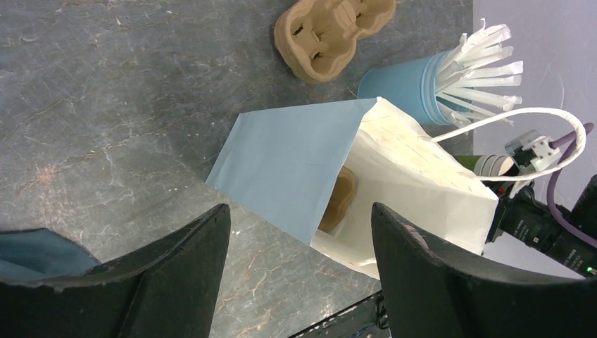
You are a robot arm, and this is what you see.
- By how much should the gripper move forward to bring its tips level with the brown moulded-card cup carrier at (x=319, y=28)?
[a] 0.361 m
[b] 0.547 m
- a
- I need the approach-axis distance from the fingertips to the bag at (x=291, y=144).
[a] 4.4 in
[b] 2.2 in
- a
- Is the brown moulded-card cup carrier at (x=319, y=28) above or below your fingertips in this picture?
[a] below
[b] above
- b
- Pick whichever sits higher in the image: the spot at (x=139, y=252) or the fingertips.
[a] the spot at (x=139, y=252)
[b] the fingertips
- b
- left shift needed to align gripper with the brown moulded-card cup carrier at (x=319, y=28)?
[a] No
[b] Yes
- a
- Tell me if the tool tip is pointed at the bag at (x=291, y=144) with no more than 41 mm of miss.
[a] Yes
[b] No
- b
